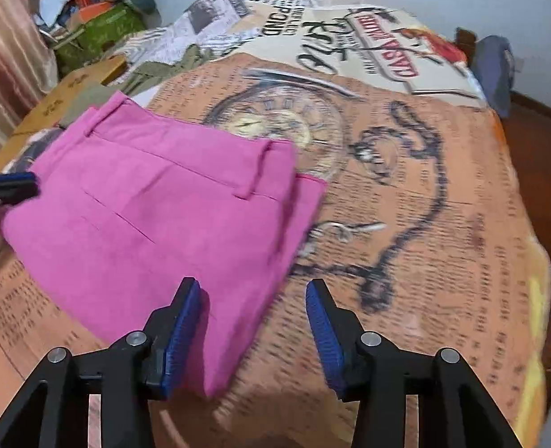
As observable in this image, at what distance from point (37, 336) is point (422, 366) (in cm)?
16.9

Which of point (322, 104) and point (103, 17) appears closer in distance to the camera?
point (322, 104)

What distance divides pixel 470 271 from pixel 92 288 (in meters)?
0.233

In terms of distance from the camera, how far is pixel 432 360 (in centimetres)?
7.0

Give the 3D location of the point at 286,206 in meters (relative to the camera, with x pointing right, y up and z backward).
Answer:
(0.007, 0.011, -0.167)

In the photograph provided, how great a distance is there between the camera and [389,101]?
0.255 meters

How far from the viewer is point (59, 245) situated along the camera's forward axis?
0.130 meters

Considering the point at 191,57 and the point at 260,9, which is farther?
the point at 260,9

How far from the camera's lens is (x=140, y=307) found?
11.8 cm

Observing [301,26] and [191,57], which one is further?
[301,26]

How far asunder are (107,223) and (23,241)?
7.1 cm

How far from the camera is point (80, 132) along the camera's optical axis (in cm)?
19.8

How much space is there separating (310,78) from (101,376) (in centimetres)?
29.8

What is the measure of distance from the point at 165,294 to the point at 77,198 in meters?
0.102

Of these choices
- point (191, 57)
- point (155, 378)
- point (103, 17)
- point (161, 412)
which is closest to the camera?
point (155, 378)

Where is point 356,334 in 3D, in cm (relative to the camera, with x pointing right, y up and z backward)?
(2.7, -3.5, -8.2)

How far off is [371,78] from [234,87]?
0.175m

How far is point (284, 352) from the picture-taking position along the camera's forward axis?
0.124 meters

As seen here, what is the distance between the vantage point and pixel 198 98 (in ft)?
0.843

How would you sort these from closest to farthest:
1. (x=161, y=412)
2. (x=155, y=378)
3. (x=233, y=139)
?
(x=155, y=378) < (x=161, y=412) < (x=233, y=139)

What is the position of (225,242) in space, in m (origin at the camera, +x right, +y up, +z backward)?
(-0.027, -0.010, -0.144)

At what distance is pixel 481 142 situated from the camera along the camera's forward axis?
0.221m

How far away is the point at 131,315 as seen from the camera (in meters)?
0.114
